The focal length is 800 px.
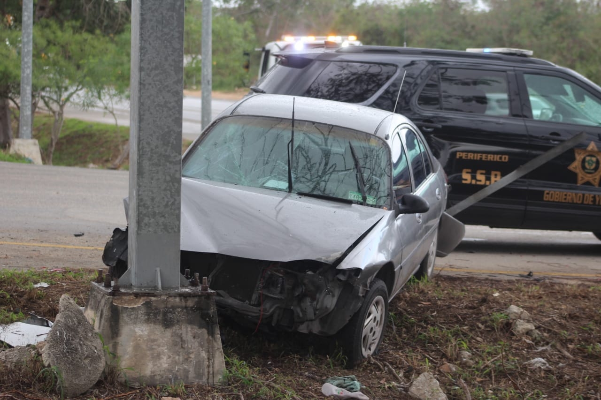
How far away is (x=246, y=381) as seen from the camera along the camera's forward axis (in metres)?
4.18

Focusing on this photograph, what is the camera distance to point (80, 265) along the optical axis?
689 centimetres

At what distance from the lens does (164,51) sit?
4008 millimetres

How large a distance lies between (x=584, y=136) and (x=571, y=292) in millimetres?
2239

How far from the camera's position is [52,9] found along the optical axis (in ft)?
81.9

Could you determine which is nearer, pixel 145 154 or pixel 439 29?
pixel 145 154

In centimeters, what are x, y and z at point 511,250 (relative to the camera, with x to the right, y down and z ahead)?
(260, 63, 981)

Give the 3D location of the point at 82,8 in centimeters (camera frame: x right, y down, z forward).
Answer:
(-681, -600, 2484)

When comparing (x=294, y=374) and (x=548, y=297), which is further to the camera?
(x=548, y=297)

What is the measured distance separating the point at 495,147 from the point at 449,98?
29.8 inches

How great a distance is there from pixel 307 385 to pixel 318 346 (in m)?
0.58

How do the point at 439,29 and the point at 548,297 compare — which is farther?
the point at 439,29

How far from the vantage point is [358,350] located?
4.82m

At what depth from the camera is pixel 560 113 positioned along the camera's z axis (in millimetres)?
9000

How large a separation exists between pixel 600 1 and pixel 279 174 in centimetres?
3829

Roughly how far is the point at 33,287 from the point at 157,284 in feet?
6.20

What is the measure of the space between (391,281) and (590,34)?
3452 cm

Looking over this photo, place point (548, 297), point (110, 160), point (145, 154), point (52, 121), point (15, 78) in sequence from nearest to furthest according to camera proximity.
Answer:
point (145, 154) < point (548, 297) < point (15, 78) < point (110, 160) < point (52, 121)

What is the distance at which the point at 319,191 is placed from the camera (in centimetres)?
556

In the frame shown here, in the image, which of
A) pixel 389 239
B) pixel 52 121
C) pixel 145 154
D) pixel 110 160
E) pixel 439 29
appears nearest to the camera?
pixel 145 154

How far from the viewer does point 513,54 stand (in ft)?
31.3

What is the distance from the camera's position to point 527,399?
4691 millimetres

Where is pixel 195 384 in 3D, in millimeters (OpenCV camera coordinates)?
(-534, 937, 4027)
